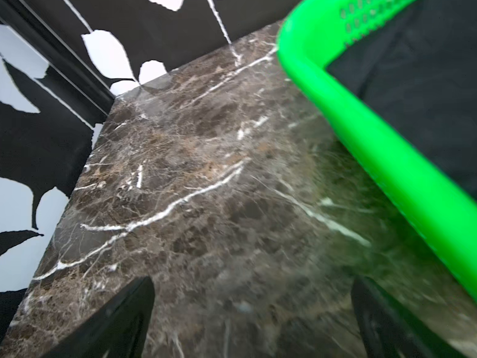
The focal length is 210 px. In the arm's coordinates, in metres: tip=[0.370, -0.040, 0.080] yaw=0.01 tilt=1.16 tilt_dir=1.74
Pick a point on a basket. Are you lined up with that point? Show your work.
Basket: at (314, 29)
Going straight down, the gripper lands at: (283, 305)
Offset right in the image: about 0.061 m
Offset up in the image: about 0.156 m
Image right, in the arm's axes = (cos(yaw), sin(yaw)) = (cos(0.01), sin(0.01)) = (1.000, 0.010)
Image up, in the arm's axes = (-sin(yaw), cos(yaw)) = (-0.010, 1.000)
Move = offset right * image right + offset up * image up = 0.061 * (1.000, 0.010) + 0.156 * (-0.010, 1.000) = (0.059, 0.157) m
Target = tip + move = (0.370, -0.040) + (0.059, 0.157) = (0.429, 0.117) m
Length of the move = sqrt(0.059^2 + 0.157^2) = 0.168 m
Lined up (within 0.02 m)? 0.168 >= 0.02, so no
